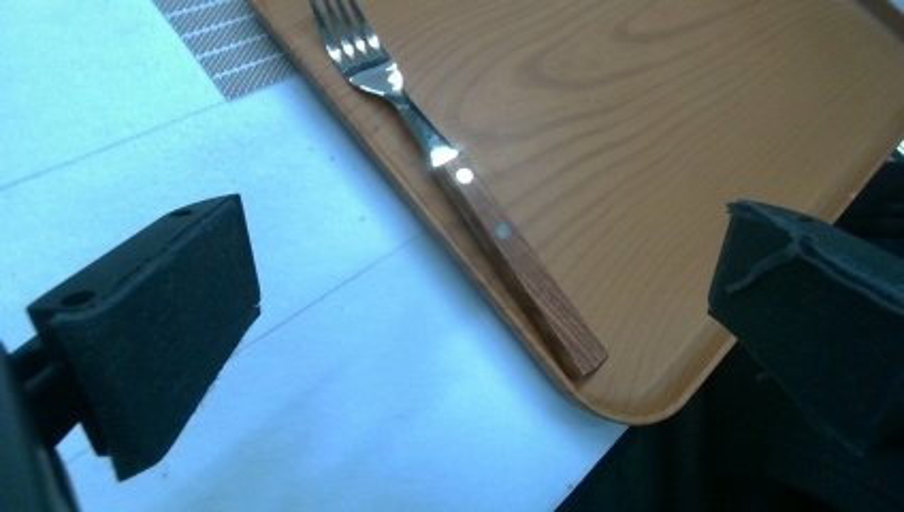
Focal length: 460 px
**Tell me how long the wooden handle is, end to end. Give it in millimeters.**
103 millimetres

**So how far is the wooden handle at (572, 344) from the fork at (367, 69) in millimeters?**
147 millimetres

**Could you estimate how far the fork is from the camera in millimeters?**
205 millimetres

